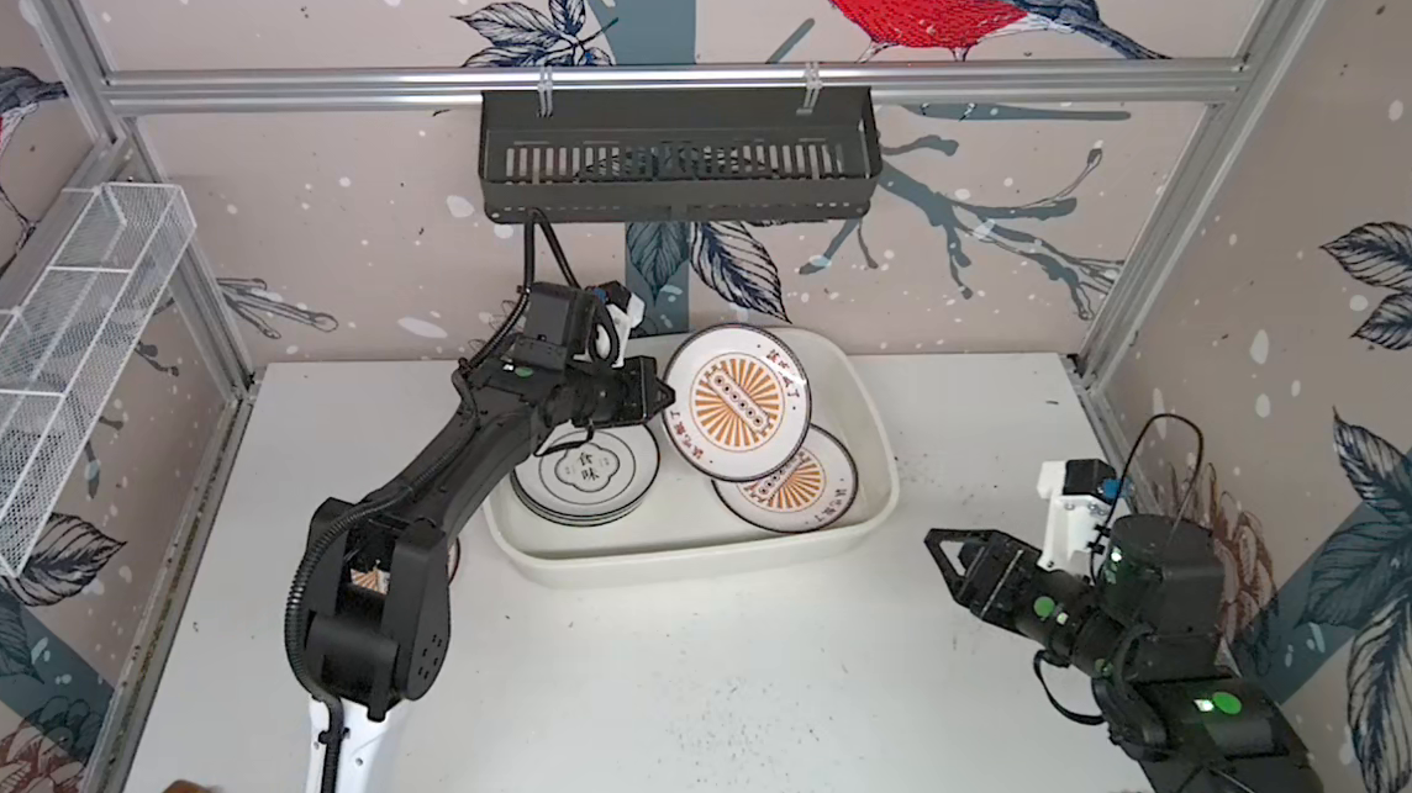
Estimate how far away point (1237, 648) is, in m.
0.992
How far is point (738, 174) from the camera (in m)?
1.076
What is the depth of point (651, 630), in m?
0.980
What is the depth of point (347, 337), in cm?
123.3
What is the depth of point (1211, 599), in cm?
56.4
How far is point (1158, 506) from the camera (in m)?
1.133
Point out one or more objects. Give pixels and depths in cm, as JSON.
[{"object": "black hanging wire shelf", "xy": [618, 154], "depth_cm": 108.0}]
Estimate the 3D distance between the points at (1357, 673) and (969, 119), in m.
0.667
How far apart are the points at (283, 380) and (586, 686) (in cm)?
62.6
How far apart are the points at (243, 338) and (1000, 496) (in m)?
1.017
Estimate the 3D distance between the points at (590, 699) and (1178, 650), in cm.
54.3
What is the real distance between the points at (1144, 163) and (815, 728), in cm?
75.1
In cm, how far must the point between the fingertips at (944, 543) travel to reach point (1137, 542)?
20.4
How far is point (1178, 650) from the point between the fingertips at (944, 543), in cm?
22.2
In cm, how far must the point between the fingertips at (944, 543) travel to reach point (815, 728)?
25.7
